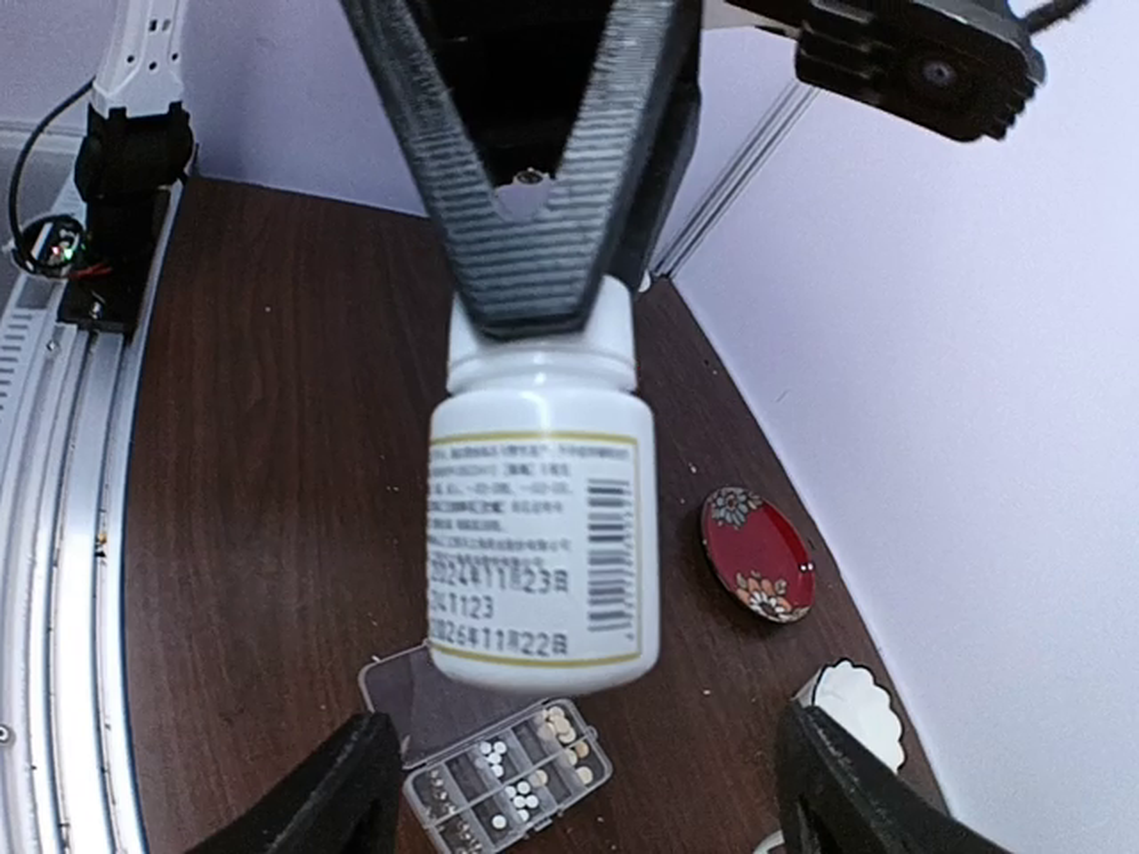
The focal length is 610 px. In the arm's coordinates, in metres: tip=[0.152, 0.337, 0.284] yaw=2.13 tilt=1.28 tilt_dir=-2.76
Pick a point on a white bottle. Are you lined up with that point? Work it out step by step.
White bottle: pixel (543, 573)
Spot straight below the gripper: (332, 845)
Gap right in the image ≈ -0.024 m (as if seen from straight overhead; perspective puts the point's pixel right of the landing spot)
Gap up in the image ≈ 0.010 m
Image right, in the arm's axes = (cos(yaw), sin(yaw)) = (cos(2.13), sin(2.13)) = (-0.531, 0.848)
Image up, in the arm's axes = (-sin(yaw), cos(yaw)) = (-0.848, -0.531)
Move = gap right × image right + gap up × image up = -0.024 × (-0.531, 0.848) + 0.010 × (-0.848, -0.531) = (0.004, -0.026) m
New position = tip + move = (0.152, 0.337) + (0.004, -0.026) = (0.156, 0.311) m
Length of the move = √(0.004² + (-0.026)²) = 0.026 m
Lined up (within 0.02 m)? 0.026 ≥ 0.02, so no
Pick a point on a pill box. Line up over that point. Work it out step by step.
Pill box: pixel (484, 751)
Spot straight below the gripper: (332, 845)
Gap right in the image ≈ 0.084 m
Gap up in the image ≈ 0.076 m
Image right, in the arm's axes = (cos(yaw), sin(yaw)) = (cos(2.13), sin(2.13)) = (-0.531, 0.848)
Image up, in the arm's axes = (-sin(yaw), cos(yaw)) = (-0.848, -0.531)
Move = gap right × image right + gap up × image up = 0.084 × (-0.531, 0.848) + 0.076 × (-0.848, -0.531) = (-0.109, 0.031) m
New position = tip + move = (0.152, 0.337) + (-0.109, 0.031) = (0.043, 0.368) m
Length of the move = √((-0.109)² + 0.031²) = 0.113 m
Lined up before moving (within 0.02 m)? 0.113 ≥ 0.02, so no
